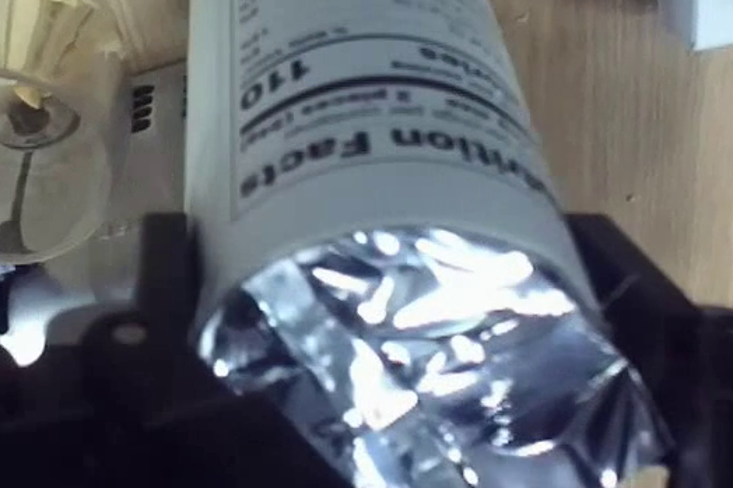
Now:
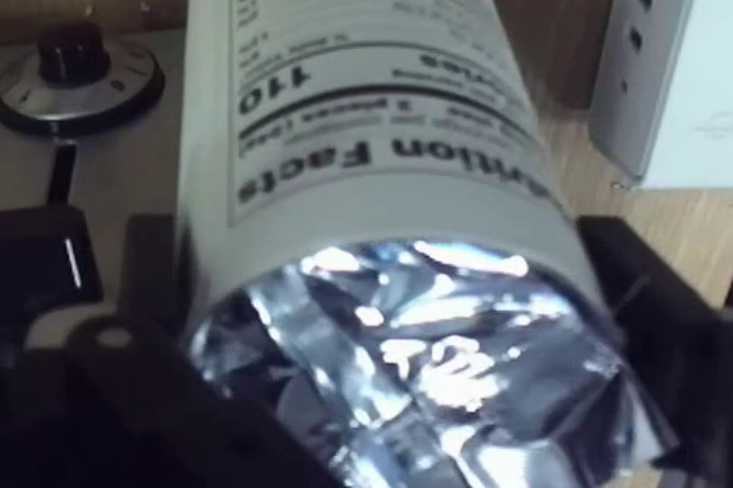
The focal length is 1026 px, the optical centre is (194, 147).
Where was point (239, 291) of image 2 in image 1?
moved
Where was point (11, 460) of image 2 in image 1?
on the gripper
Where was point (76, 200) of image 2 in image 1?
hidden
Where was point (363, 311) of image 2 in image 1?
moved
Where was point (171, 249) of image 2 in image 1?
on the gripper
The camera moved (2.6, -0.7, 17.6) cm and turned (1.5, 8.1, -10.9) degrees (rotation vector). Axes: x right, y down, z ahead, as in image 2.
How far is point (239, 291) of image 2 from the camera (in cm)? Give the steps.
Same point in image 1: it moved, so can't triangulate
Depth: about 13.9 cm
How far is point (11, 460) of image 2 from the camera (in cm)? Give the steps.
Same point in image 1: it moves with the camera, so can't triangulate
Depth: about 11.3 cm
